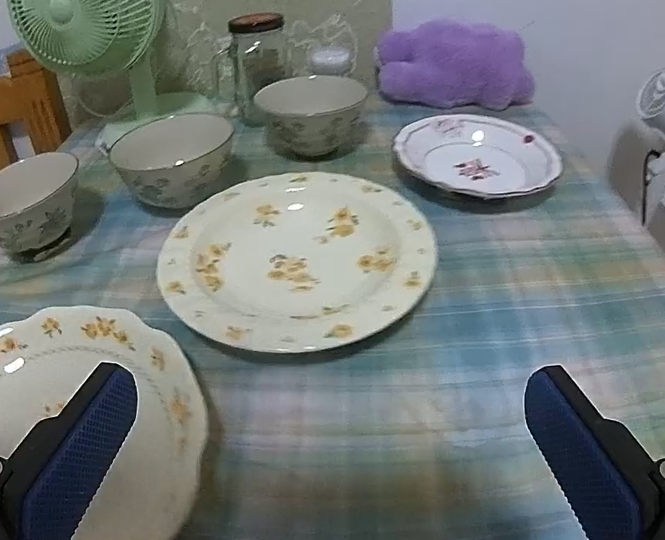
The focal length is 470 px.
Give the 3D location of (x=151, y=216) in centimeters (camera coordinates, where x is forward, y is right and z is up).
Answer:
(44.4, -18.0, 5.1)

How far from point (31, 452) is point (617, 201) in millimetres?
518

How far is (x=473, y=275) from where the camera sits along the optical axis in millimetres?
361

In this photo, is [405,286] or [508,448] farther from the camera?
[405,286]

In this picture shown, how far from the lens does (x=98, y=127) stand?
2.097 ft

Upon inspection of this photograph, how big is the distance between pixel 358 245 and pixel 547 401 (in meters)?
0.28

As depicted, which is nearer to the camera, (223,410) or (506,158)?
(223,410)

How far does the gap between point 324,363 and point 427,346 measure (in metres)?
0.07

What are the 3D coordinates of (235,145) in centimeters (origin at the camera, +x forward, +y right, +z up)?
(55.2, -11.8, 15.0)

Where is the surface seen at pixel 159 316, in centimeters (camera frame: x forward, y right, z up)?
(34.0, -13.0, -3.7)

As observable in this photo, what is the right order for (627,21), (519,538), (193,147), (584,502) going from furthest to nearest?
(627,21) → (193,147) → (519,538) → (584,502)

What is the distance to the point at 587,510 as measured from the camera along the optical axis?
7.6 cm

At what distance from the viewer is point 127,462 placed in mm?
237

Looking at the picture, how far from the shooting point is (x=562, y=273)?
13.93 inches

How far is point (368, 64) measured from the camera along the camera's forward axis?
26.31 inches

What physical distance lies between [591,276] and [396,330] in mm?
175

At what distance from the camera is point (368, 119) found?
1.943 feet

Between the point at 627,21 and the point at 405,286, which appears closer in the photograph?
the point at 405,286

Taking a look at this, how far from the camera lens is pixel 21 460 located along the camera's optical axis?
0.226 feet

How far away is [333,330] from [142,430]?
130 millimetres

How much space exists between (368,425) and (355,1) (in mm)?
583

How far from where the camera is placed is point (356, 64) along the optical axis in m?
0.67

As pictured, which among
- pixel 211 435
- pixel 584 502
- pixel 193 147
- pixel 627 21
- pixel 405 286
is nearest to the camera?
pixel 584 502
